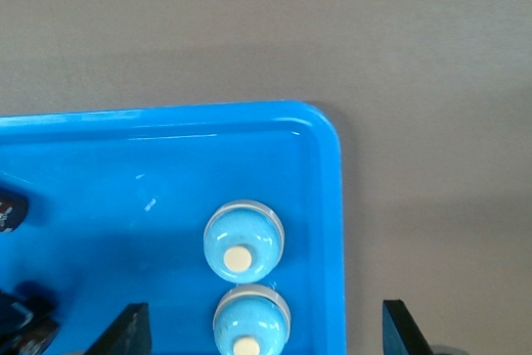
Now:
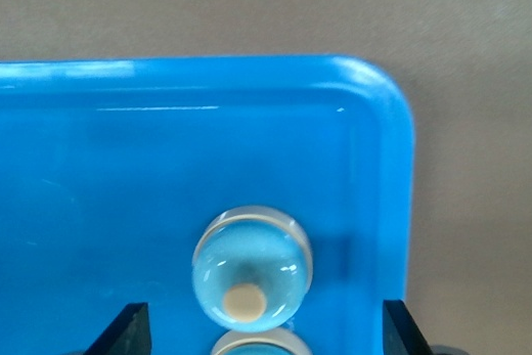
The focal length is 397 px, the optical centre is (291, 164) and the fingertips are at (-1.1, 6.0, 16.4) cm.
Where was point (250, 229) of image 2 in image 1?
[241, 213]
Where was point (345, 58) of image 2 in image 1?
[295, 102]
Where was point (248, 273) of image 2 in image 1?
[240, 241]
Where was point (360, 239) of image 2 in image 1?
[313, 223]
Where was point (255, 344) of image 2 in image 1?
[247, 296]
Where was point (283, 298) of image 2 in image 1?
[263, 259]
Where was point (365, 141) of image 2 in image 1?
[314, 154]
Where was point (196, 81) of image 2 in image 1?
[204, 119]
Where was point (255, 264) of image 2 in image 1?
[244, 235]
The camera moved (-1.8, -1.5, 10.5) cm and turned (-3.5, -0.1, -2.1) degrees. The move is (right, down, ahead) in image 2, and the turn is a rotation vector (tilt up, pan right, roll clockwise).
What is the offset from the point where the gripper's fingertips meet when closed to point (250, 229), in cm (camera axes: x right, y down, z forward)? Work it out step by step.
Same point in image 1: (241, 213)
Lens distortion: small
Without the rotation = (241, 213) rotated by (3.5, 0.1, 2.1) degrees = (241, 187)
Shift in y = 187 - 229 = -42 px
Pixels from centre = 187 - 164 = 23 px
Depth = (focal length · move down - pixels from centre · move ahead) / shift = (397 · (-1.5) - 23 · 10.5) / (-42) = (-595.5 - 241.5) / (-42) = -837 / (-42) = 19.9 cm
Right of the camera = (x - centre x) · depth / focal length = (250 - 291) · 19.9 / 397 = -2.1 cm
Down from the camera = (y - centre y) · depth / focal length = (229 - 164) · 19.9 / 397 = 3.3 cm
From the fingertips = (right, down, depth) - fingertips = (-2.1, 3.3, 19.9) - (-1.1, 6.0, 16.4) = (-1.0, -2.7, 3.5) cm
Between the fingers? no
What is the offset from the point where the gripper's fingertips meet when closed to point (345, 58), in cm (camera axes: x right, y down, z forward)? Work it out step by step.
Same point in image 1: (295, 102)
Lens distortion: small
Without the rotation = (295, 102) rotated by (3.5, 0.1, 2.1) degrees = (298, 77)
Shift in x = 298 - 345 = -47 px
Pixels from centre = 298 - 291 = 7 px
Depth = (focal length · move right - pixels from centre · move ahead) / shift = (397 · (-1.8) - 7 · 10.5) / (-47) = (-714.6 - 73.5) / (-47) = -788.1 / (-47) = 16.8 cm
Right of the camera = (x - centre x) · depth / focal length = (345 - 291) · 16.8 / 397 = 2.3 cm
Down from the camera = (y - centre y) · depth / focal length = (58 - 164) · 16.8 / 397 = -4.5 cm
From the fingertips = (right, down, depth) - fingertips = (2.3, -4.5, 16.8) - (-1.1, 6.0, 16.4) = (3.4, -10.5, 0.4) cm
Between the fingers? no
